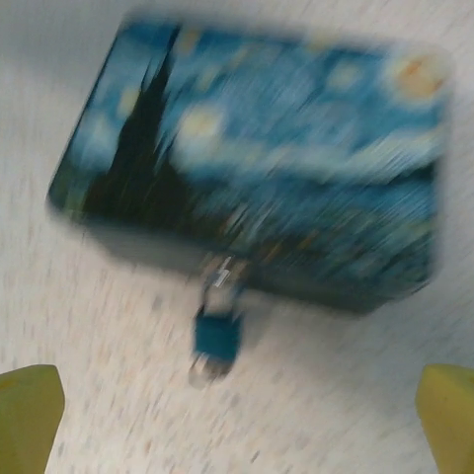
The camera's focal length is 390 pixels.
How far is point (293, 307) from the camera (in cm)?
22.9
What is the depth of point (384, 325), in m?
0.22
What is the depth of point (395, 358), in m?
0.22
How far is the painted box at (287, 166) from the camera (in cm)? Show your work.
True span ≈ 17.2 cm
Endpoints: (70, 140), (436, 184)
Span in the image = √((436 - 70)² + (184 - 140)²) = 369 px
Distance from the camera = focal length × true span / span in the image = 390 × 17.2 / 369 = 18.2 cm
